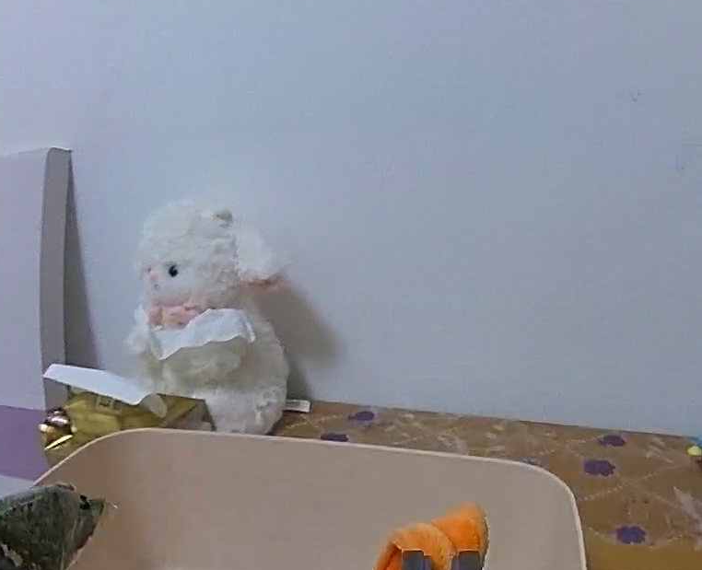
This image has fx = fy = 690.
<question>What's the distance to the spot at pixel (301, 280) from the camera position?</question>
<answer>The depth is 28.4 inches.</answer>
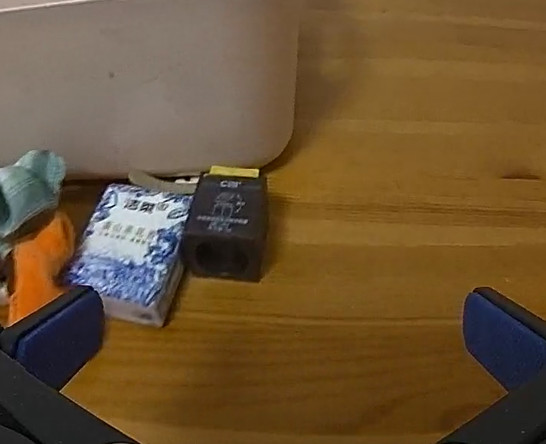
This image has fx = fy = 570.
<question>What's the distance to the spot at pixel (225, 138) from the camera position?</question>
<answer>The depth is 11.3 inches.</answer>
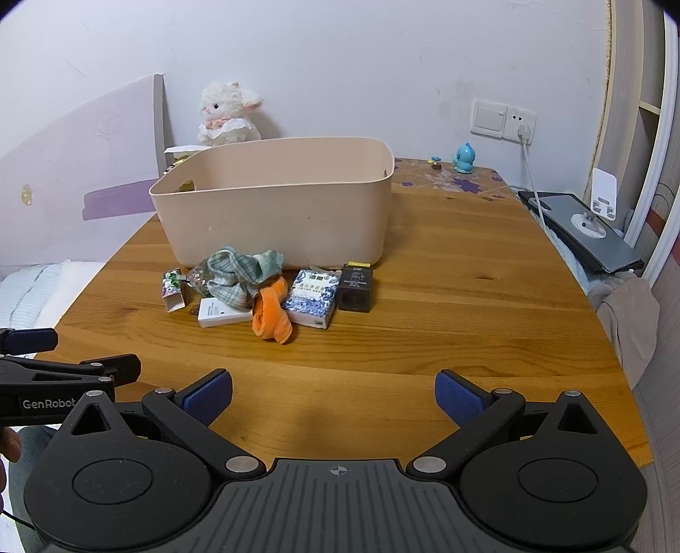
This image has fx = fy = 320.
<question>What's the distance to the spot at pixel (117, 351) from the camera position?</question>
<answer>The depth is 11.8 inches.</answer>
